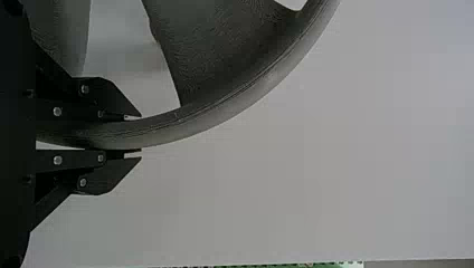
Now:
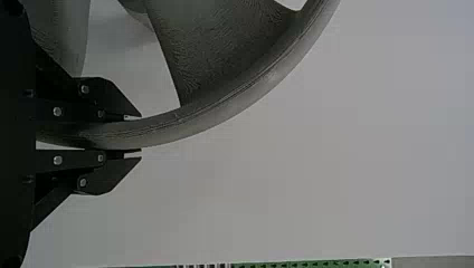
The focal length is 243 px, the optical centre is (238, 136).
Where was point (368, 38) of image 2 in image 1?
[353, 77]
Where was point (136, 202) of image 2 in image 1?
[151, 209]
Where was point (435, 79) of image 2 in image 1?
[404, 114]
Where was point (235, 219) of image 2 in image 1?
[238, 226]
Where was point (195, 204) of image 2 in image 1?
[203, 212]
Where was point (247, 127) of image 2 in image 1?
[251, 147]
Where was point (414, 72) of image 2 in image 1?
[388, 107]
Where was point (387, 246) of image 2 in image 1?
[363, 251]
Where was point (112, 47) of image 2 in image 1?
[136, 70]
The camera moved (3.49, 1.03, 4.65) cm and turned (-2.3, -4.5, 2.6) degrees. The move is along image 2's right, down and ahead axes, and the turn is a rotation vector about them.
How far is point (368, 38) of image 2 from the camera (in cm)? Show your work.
In image 1: (353, 77)
Lens distortion: small
Corrected for the turn = (353, 77) rotated by (2.3, 4.5, -2.6) degrees = (376, 58)
Disparity in y = 58 - 38 = 20 px
Pixels from centre = 58 - 136 = -78 px
Depth = (focal length * move down - pixels from centre * move ahead) / disparity = (243 * 1.03 - (-78) * 4.65) / 20 = (250.29 - (-362.7)) / 20 = 612.99 / 20 = 30.6 cm
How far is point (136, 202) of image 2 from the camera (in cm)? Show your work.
In image 1: (151, 209)
Lens distortion: small
Corrected for the turn = (151, 209) rotated by (2.3, 4.5, -2.6) degrees = (176, 200)
Disparity in x = 176 - 136 = 40 px
Pixels from centre = 176 - 238 = -62 px
Depth = (focal length * move right - pixels from centre * move ahead) / disparity = (243 * 3.49 - (-62) * 4.65) / 40 = (848.07 - (-288.3)) / 40 = 1136.37 / 40 = 28.4 cm
